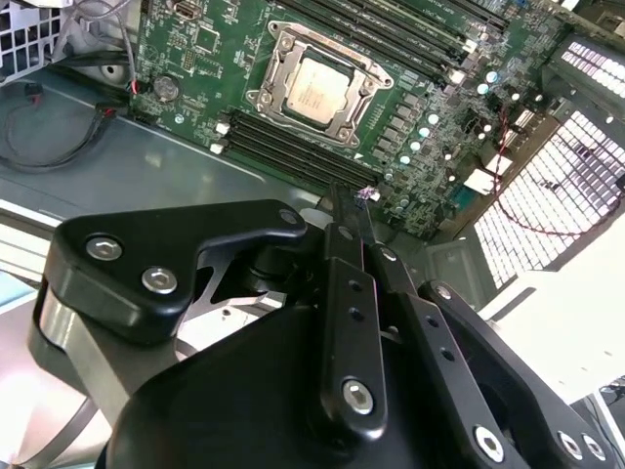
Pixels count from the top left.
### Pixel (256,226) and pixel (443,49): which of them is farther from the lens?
pixel (443,49)

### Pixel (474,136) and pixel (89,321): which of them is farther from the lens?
pixel (474,136)

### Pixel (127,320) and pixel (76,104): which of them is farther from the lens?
pixel (76,104)

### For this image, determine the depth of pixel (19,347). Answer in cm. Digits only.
29.3

